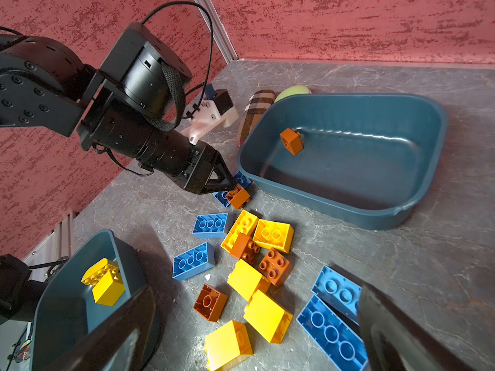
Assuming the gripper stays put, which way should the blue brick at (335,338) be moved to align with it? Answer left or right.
Left
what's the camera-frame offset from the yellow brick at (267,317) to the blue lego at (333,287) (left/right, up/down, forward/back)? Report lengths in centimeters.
7.4 cm right / 2.5 cm up / 0.9 cm forward
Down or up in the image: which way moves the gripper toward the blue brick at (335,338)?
Down
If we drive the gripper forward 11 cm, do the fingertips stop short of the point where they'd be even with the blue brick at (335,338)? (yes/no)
No
